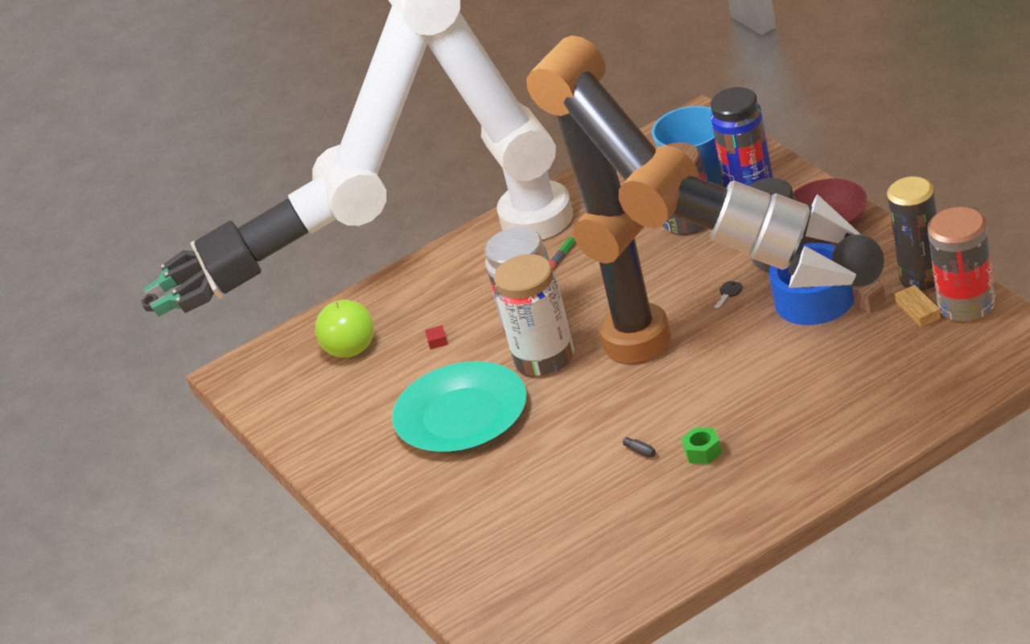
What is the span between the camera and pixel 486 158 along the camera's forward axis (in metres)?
5.19

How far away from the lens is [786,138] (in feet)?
16.52

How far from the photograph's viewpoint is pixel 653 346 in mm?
3137

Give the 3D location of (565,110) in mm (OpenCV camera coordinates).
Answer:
(55, -231, 2944)

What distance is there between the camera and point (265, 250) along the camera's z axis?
325.1 centimetres

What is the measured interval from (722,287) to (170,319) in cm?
197.0

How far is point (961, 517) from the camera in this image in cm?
414.9

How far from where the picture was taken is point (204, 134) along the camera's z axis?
5462mm

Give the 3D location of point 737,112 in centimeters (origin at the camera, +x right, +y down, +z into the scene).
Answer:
(27.0, -25.4, 326.3)

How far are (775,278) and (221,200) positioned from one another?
90.54 inches

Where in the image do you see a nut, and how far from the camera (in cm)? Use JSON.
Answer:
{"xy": [696, 447], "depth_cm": 297.9}

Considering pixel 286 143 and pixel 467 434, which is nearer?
pixel 467 434

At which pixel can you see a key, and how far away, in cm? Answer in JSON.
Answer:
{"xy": [728, 291], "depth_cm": 321.5}

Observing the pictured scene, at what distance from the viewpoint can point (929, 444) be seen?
115.62 inches

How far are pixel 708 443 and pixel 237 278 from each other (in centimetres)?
64.2

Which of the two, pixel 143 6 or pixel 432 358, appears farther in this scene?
pixel 143 6

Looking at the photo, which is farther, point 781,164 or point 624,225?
point 781,164

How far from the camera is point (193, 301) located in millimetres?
3241

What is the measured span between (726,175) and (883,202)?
5.065ft
